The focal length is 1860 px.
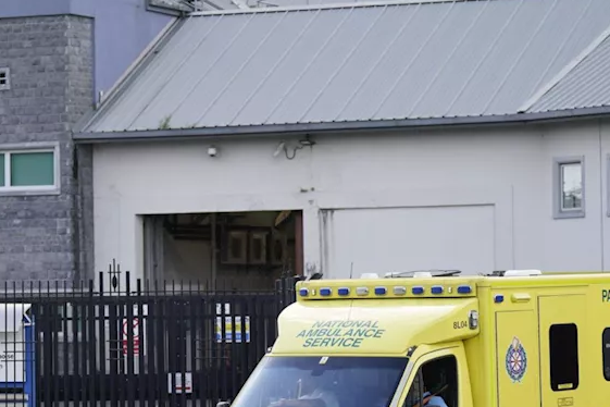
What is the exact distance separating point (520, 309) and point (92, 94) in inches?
1224

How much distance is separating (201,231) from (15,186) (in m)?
5.34

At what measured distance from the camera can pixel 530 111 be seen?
4177cm

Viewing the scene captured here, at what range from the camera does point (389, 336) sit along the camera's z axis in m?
15.9

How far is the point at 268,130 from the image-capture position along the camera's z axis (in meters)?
44.3

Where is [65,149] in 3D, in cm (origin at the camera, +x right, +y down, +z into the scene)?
(-584, -131, 4537)

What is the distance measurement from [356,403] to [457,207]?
2795 centimetres

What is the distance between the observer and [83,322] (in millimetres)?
23650

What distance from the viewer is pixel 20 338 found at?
2358cm

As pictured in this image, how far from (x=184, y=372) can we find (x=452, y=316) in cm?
824

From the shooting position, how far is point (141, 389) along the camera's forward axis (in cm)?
2353

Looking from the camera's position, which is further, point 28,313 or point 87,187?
point 87,187

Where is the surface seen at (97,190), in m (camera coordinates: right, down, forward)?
(-5.16, -0.31, 46.18)

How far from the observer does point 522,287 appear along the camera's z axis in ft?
53.5

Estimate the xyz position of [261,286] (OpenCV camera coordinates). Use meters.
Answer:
(-1.20, 2.29, 51.19)

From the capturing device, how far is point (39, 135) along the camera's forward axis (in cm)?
4549

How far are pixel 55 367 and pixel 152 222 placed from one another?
2324 cm

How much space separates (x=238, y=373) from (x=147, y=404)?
1.23 meters

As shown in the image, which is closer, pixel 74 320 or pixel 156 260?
pixel 74 320

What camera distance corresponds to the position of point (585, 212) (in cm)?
4174
